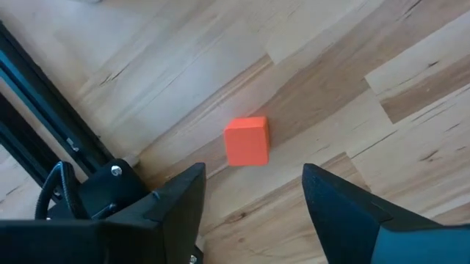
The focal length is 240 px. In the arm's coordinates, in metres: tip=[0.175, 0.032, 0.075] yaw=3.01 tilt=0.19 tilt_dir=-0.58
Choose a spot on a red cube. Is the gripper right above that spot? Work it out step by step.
Red cube: pixel (247, 141)
Going straight down, the gripper lands at: (266, 138)
Gap right in the image ≈ -0.014 m
Gap up in the image ≈ -0.003 m
Image right, in the arm's axes = (cos(yaw), sin(yaw)) = (cos(3.01), sin(3.01)) = (-0.991, 0.131)
Image up, in the arm's axes = (-sin(yaw), cos(yaw)) = (-0.131, -0.991)
Move = gap right × image right + gap up × image up = -0.014 × (-0.991, 0.131) + (-0.003) × (-0.131, -0.991) = (0.014, 0.001) m
New position = tip + move = (0.175, 0.032) + (0.014, 0.001) = (0.189, 0.033) m
Distance to move = √(0.014² + 0.001²) = 0.014 m
Lined up (within 0.02 m)? 0.014 < 0.02, so yes
